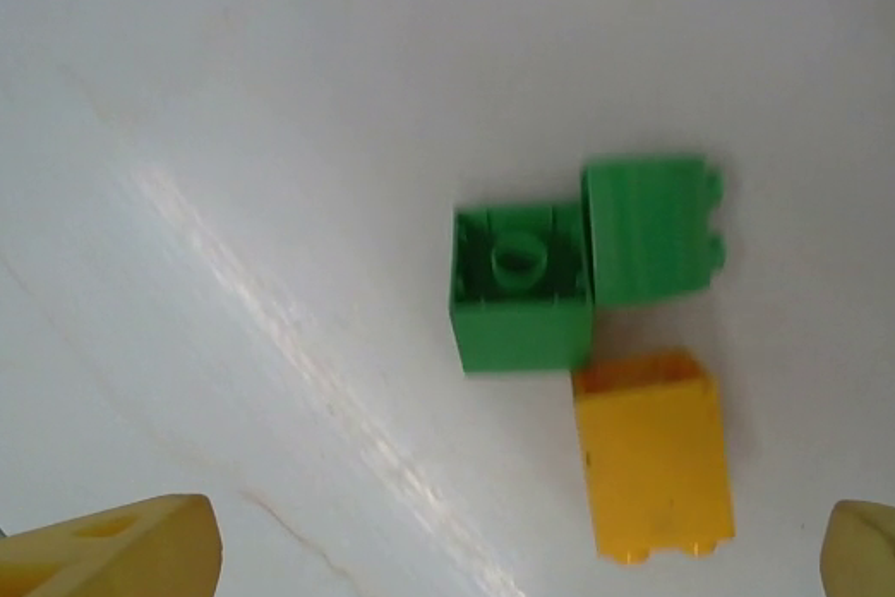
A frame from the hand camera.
Question: Which side, left or right, should the arm veer to deliberately nudge the yellow brick @ (655, 453)?
Answer: right

Question: If the robot collected items in top-down order as shown in the photo, which of the yellow brick @ (655, 453) or the loose bricks @ (522, 331) would be collected later?
Answer: the yellow brick

Question: If the picture were flipped upside down, would the yellow brick @ (655, 453) be below the loose bricks @ (522, 331)?
Answer: no

